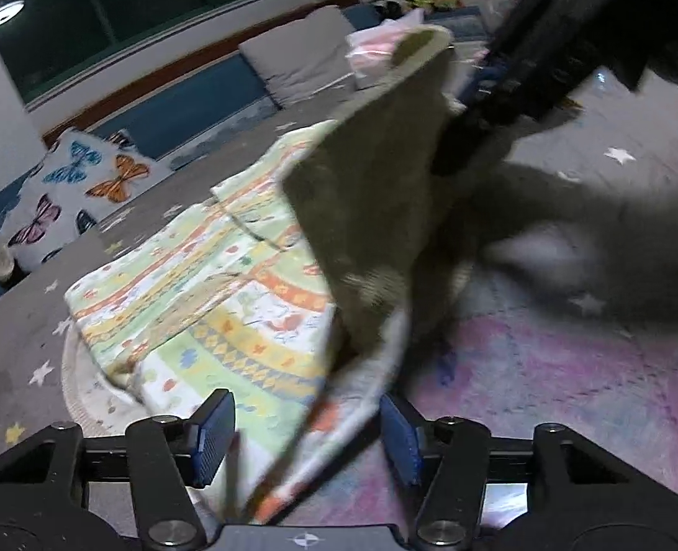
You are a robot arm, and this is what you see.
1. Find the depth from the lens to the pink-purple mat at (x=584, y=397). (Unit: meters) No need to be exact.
The depth is 0.15 m.
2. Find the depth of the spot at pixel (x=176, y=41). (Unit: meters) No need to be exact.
The depth is 2.26 m.
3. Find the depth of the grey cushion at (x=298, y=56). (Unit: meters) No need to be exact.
The depth is 1.95 m.
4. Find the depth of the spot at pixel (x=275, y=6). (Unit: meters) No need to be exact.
The depth is 2.61 m.
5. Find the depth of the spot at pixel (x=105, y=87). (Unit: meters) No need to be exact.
The depth is 2.07 m.
